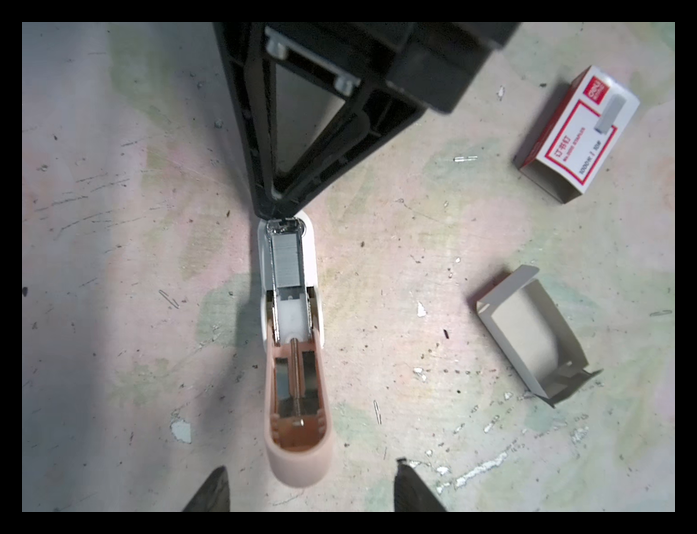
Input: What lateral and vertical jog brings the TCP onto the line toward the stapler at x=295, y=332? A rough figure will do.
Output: 5 mm left and 17 mm up.
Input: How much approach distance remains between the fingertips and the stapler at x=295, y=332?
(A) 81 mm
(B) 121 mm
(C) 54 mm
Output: C
